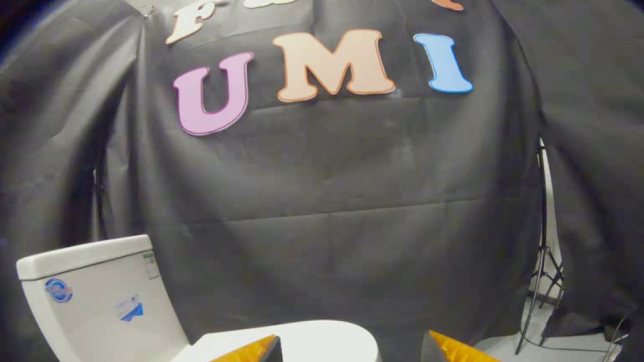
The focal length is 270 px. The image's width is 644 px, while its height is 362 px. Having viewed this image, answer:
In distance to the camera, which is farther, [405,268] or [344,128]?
[344,128]

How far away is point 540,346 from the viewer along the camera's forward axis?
605mm

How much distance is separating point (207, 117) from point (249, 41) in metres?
0.371

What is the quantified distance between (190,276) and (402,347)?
2.580ft

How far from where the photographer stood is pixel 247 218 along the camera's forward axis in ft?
2.755

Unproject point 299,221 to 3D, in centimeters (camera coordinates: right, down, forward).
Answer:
(-6.9, 13.6, 81.6)

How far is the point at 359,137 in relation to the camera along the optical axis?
0.831 m

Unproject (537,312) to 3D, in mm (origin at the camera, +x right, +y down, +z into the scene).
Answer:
(989, 641, 830)

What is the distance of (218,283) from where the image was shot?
0.827 meters

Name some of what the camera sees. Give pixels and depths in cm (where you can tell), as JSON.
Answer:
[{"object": "boxy white tank", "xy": [96, 300]}, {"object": "black cloth wall", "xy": [332, 216], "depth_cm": 80.6}, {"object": "thin black tripod stand", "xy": [543, 275], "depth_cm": 75.8}]

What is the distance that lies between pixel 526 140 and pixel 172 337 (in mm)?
1275

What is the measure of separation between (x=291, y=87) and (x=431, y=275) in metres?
0.811

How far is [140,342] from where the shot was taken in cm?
38.6

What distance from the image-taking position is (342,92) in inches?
33.47

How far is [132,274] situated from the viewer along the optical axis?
47.3cm

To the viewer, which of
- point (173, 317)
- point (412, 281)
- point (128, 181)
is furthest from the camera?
point (128, 181)

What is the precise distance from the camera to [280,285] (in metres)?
0.793

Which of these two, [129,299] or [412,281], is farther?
[412,281]
